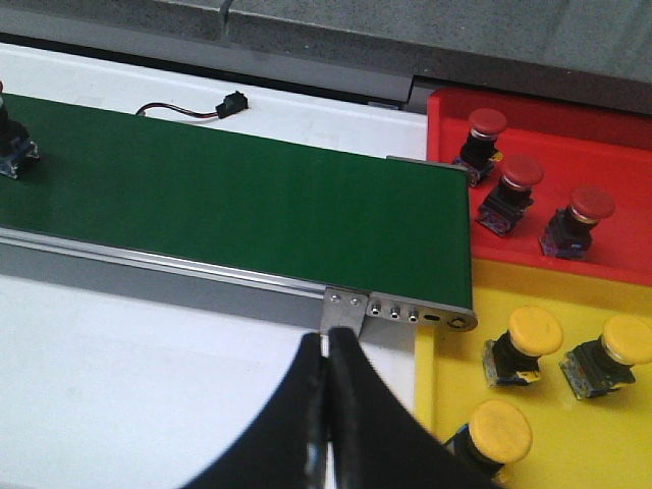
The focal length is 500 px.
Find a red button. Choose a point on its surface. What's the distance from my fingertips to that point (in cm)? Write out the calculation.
Where the fingertips would meet: pixel (335, 370), depth ~ 11.7 cm
Red button: pixel (487, 121), depth ~ 49.5 cm
Forward = object depth - fingertip depth = 49.5 - 11.7 = 37.8 cm
Right of the fingertips ~ 15.8 cm
Down from the fingertips ~ -14.1 cm
Straight-line distance = sqrt(forward**2 + right**2 + down**2) = sqrt(37.8**2 + 15.8**2 + (-14.1)**2) = 43.3 cm
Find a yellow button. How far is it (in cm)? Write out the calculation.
Position in the image: (499, 428)
Edge pixels: (480, 452), (520, 411)
Size in the image = sqrt((520 - 480)**2 + (452 - 411)**2) = 57 px
True size ~ 3.6 cm
Depth = focal length * true size / size in the image = 500 * 3.6 / 57 = 31.6 cm
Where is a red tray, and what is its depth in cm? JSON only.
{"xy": [583, 145], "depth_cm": 60.3}
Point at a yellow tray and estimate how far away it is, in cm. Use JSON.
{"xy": [592, 442], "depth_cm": 38.1}
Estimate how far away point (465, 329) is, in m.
0.380
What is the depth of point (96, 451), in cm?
35.3
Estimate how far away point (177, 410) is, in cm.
37.6
